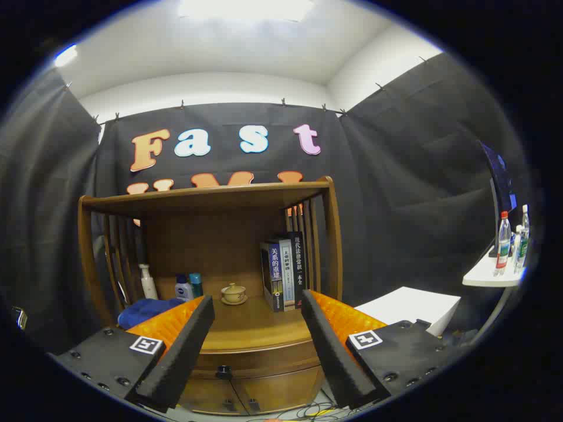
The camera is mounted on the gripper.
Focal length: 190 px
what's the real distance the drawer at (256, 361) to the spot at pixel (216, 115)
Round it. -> 149cm
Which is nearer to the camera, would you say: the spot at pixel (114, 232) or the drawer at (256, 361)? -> the drawer at (256, 361)
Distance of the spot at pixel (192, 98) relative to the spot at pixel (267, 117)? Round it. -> 75cm
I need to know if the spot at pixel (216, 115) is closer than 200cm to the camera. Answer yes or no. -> yes
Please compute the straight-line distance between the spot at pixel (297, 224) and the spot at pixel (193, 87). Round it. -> 177cm
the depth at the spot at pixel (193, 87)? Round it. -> 130cm
